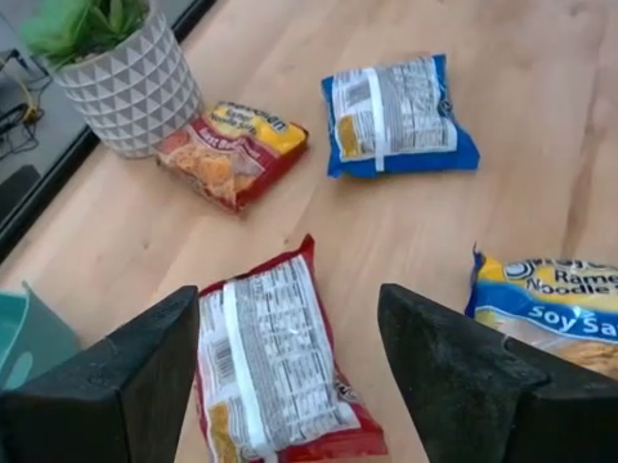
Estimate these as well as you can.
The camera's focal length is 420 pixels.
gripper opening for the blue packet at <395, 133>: 4 inches.
